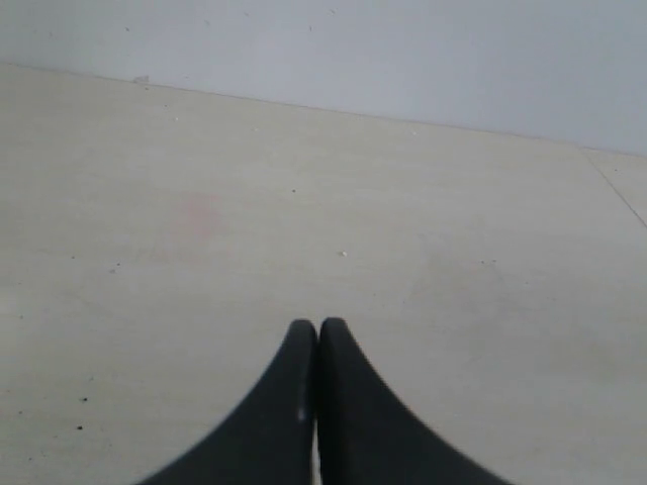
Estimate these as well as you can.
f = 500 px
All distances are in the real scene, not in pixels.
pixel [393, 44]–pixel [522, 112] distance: 20 centimetres
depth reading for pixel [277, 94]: 67 centimetres
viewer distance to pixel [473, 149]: 66 centimetres
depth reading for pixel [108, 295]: 36 centimetres
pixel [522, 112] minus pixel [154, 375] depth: 37 centimetres
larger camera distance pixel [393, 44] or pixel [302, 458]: pixel [393, 44]
